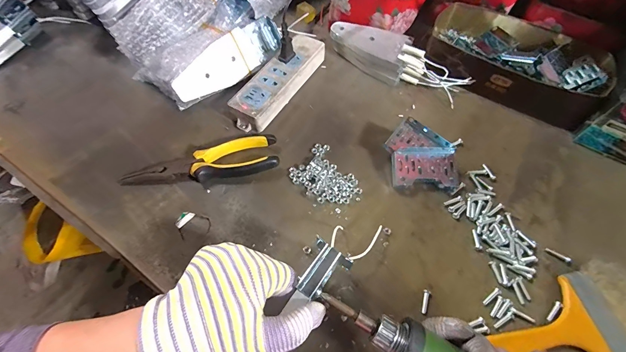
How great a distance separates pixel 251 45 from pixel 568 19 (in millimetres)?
467

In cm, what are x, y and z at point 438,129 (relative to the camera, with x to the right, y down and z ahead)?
(17.6, -6.5, 41.5)

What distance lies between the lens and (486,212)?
1.155 ft

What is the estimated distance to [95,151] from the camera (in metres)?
0.39

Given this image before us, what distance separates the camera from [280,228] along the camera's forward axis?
343 millimetres

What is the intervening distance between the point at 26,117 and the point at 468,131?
618 mm

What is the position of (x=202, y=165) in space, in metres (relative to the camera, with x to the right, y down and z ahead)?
(-0.135, -0.013, 0.362)

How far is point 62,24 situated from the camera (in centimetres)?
52.1

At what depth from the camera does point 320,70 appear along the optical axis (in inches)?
18.74

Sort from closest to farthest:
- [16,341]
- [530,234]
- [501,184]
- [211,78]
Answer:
[16,341]
[530,234]
[501,184]
[211,78]

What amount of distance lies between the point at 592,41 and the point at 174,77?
61.2 centimetres

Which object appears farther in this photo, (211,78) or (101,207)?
(211,78)

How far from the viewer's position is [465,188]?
368 millimetres

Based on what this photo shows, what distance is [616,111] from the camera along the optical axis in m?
0.36

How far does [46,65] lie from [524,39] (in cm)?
76.0

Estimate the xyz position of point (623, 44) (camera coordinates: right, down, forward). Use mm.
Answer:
(442, -188, 422)

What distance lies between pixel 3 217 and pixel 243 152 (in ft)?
4.11

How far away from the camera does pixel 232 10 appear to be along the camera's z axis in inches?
17.58

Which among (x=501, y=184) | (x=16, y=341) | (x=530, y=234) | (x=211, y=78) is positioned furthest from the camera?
(x=211, y=78)

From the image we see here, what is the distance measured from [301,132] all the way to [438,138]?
179 millimetres

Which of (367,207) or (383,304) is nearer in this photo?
(383,304)

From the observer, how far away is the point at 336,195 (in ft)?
1.20

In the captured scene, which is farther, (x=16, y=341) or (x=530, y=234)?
(x=530, y=234)
